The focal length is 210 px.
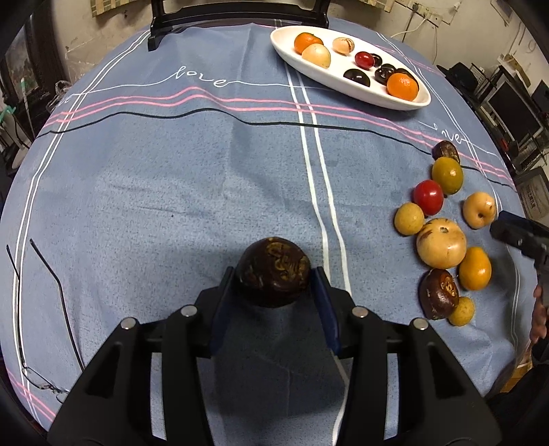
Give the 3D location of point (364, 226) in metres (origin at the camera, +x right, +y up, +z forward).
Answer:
(0.068, -0.007, 0.147)

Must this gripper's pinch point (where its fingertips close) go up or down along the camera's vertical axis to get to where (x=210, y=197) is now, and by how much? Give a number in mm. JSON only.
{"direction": "up", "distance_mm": 48}

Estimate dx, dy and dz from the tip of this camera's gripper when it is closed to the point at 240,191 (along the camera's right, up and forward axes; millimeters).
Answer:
(-23, 52, 10)

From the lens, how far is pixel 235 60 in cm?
21.9

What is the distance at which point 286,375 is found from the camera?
9.7 cm

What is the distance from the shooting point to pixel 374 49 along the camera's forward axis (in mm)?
272

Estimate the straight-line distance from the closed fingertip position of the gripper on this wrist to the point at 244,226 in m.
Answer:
0.035

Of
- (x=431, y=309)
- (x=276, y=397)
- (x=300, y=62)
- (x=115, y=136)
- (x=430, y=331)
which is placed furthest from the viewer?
(x=300, y=62)

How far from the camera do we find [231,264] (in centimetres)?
12.3

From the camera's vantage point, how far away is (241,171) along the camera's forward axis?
0.148m

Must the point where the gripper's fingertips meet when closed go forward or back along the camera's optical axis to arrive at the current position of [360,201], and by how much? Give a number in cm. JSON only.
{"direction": "forward", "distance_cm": 2.7}

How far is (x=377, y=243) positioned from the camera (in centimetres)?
14.3

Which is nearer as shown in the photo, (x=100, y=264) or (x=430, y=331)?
(x=430, y=331)

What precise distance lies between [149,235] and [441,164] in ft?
0.876

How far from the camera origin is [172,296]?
0.358 feet

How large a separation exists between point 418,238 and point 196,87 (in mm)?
249

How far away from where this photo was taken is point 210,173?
0.143m

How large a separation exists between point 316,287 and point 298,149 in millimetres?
115

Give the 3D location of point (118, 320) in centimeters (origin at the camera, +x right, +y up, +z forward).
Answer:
(-10.0, -6.6, 9.5)

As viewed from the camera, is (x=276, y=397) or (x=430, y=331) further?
(x=276, y=397)

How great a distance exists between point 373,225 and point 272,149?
0.328ft

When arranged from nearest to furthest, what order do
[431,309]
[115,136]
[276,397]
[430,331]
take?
[430,331] < [276,397] < [431,309] < [115,136]

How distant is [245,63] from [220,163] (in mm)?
173

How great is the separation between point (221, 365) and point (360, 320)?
0.082 metres

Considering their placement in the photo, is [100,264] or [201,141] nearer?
[100,264]

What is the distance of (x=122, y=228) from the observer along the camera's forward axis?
11.8cm

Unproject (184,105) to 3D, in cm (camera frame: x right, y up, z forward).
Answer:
(-8.6, 10.7, 16.8)
